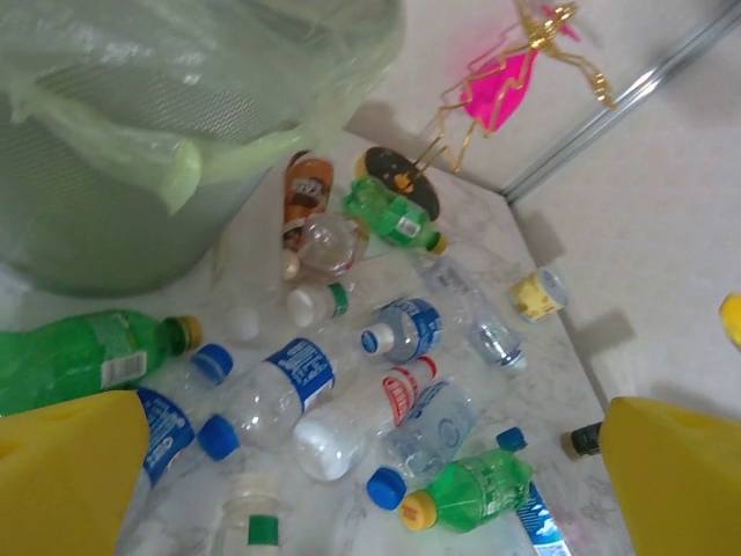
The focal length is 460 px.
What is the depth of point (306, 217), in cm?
49.6
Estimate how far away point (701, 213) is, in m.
0.730
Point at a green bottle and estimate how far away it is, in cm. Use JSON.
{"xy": [488, 485], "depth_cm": 41.9}
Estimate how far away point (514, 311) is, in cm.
74.5
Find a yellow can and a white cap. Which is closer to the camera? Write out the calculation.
Yellow can: pixel (538, 295), depth ≈ 71.9 cm
White cap: pixel (376, 338), depth ≈ 46.4 cm
Compare the depths: 46.4 < 71.9
Closer to the camera: white cap
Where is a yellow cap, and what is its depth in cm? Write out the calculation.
Location: (418, 509)
Endpoints: (400, 517), (434, 505)
Size in pixels = √((434 − 400)² + (517 − 505)²) = 36 px
True size ≈ 3.2 cm
Distance from the camera = focal length × true size ÷ size in pixels = 460 × 3.2 ÷ 36 = 40.9 cm
